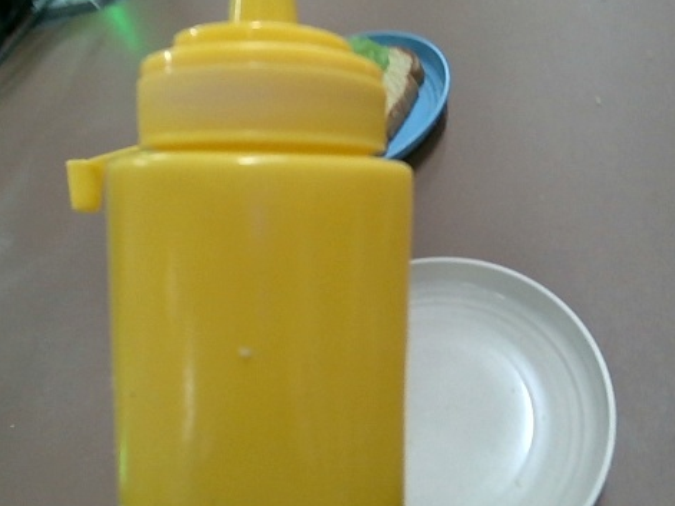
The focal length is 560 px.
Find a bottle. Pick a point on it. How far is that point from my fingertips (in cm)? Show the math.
Where the fingertips would meet: at (286, 497), depth ≈ 16.4 cm
Bottle: at (260, 366), depth ≈ 6.9 cm
Forward = object depth − fingertip depth = 6.9 − 16.4 = -9.5 cm
Right of the fingertips ≈ 0.3 cm
Down from the fingertips ≈ -5.1 cm
Straight-line distance = √(forward² + right² + down²) = √((-9.5)² + 0.3² + (-5.1)²) = 10.8 cm
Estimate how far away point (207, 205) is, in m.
0.067
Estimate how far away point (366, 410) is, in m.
0.076
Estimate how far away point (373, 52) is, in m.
0.498
